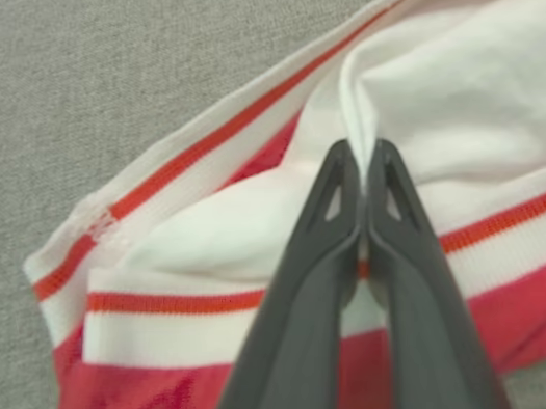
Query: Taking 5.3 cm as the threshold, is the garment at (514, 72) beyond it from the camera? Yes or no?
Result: Yes.
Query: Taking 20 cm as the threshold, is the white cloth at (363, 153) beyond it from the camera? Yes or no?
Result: No.
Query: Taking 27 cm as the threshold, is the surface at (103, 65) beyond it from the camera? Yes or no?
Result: No.
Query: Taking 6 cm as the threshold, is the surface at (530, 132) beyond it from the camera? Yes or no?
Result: Yes.
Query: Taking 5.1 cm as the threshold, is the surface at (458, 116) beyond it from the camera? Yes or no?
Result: Yes.
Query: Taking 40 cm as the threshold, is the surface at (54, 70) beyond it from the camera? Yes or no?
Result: No.
